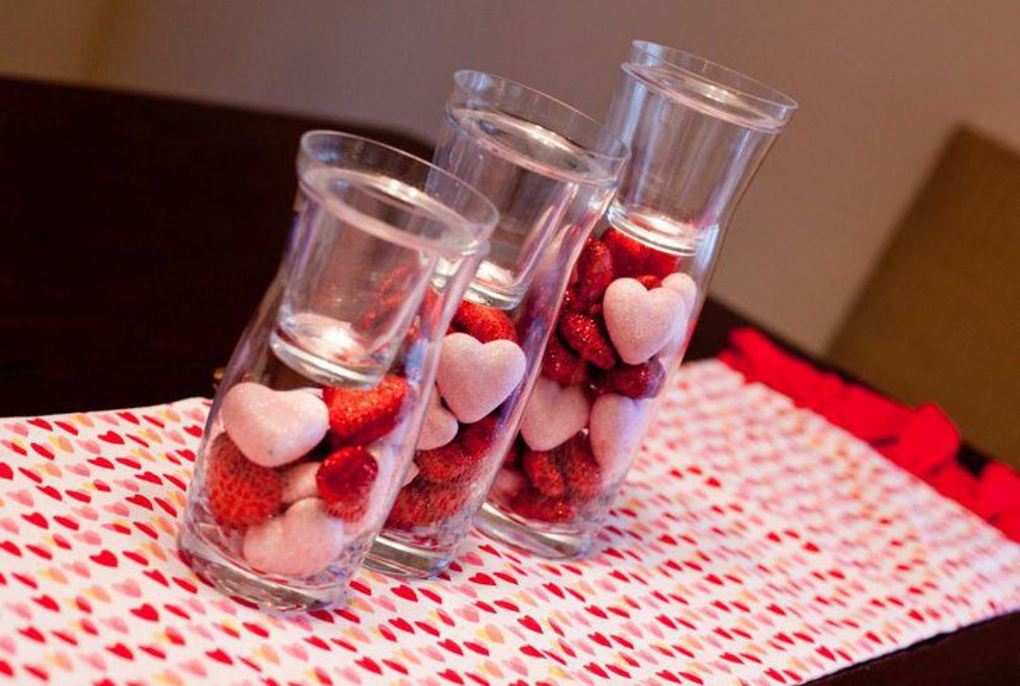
the glass vase rim located at (x=438, y=245) depth from viewpoint (centimetres):
83.2
the spot at (x=611, y=419) depth from viewpoint (centimetres):
104.4
the glass base located at (x=250, y=580) depth from viewpoint (centimetres):
89.4
the tall glass vase located at (x=633, y=292) depth from viewpoint (centimetres):
100.9
the spot at (x=734, y=530) depth from viewpoint (centimetres):
122.7
the spot at (x=989, y=572) depth from viewpoint (centimetres):
131.9
